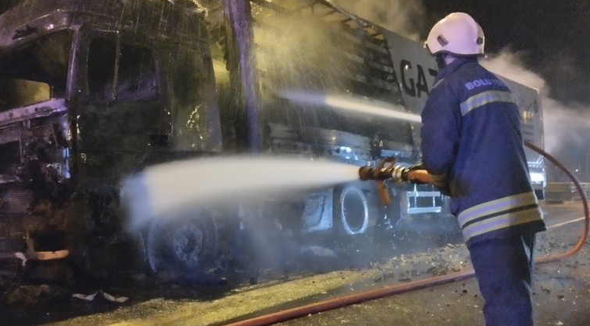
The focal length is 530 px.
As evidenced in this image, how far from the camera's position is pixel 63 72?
16.4 ft

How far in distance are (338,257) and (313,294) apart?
2.20m

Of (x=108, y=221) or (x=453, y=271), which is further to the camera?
(x=453, y=271)

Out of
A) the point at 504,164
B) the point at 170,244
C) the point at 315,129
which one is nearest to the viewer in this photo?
the point at 504,164

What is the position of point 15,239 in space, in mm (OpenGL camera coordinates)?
(-2525, -695, -4717)

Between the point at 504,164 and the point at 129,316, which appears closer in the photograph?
the point at 504,164

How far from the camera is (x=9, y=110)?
481 cm

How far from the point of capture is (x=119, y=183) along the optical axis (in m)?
4.64

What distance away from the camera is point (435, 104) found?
2.25 metres

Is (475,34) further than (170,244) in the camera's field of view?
No

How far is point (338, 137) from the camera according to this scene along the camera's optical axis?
729 cm

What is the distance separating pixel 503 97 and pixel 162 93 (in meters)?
3.70

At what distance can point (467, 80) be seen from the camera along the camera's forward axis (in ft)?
7.37

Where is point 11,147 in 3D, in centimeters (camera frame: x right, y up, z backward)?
(-267, 15, -491)

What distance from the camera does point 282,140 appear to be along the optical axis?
20.7 feet

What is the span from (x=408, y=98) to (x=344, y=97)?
1.90 metres

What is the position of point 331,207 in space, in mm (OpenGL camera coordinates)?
(490, -607, -7189)

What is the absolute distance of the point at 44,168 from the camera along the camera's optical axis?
444 centimetres

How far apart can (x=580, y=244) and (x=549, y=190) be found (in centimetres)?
1942

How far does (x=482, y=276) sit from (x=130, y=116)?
3635 mm

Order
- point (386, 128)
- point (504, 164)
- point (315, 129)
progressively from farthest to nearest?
point (386, 128), point (315, 129), point (504, 164)

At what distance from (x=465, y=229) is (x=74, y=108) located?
3.41m

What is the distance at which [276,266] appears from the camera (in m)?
6.36
